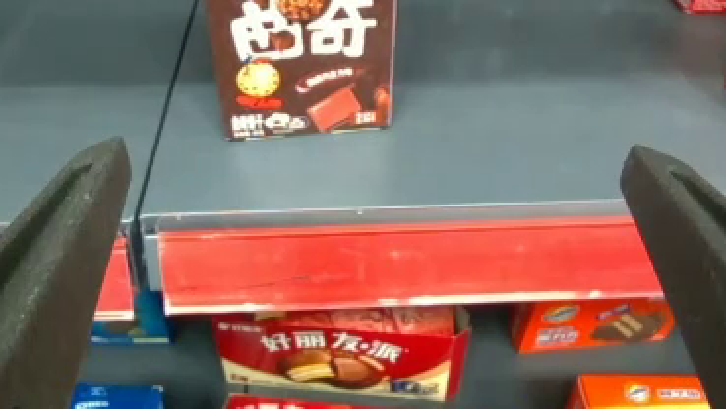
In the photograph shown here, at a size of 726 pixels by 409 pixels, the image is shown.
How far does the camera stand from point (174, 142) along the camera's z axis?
0.338 meters

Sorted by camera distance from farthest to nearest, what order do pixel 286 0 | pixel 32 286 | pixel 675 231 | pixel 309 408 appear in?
pixel 309 408 > pixel 286 0 > pixel 675 231 > pixel 32 286

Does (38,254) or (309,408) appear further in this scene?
(309,408)

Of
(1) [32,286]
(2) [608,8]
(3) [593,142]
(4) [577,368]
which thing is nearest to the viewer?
(1) [32,286]

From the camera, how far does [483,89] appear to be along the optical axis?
1.231 feet

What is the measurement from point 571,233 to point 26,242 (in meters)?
0.258

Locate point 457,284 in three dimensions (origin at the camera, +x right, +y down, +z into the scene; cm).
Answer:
(4.4, 3.7, 30.6)

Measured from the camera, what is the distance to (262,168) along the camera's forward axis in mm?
321

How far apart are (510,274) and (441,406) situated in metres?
0.400

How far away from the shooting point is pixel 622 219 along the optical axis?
0.308m

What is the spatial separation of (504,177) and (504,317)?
0.446 meters

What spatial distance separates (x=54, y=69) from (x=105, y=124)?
0.074 metres

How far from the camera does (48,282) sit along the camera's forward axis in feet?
0.278

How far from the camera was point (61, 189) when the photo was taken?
101 millimetres

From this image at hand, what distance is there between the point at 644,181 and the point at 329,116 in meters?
0.230

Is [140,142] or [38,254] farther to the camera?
[140,142]

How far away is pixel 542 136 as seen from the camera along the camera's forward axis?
1.131 ft

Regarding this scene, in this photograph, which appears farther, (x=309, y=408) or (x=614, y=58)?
(x=309, y=408)

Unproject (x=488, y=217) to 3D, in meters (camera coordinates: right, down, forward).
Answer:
(0.059, 0.006, 0.306)

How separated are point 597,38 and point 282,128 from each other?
0.223 m

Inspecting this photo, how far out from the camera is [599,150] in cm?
33.8

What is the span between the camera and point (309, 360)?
64.2cm

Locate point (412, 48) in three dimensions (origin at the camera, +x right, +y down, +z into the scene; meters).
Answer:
(0.031, -0.100, 0.406)
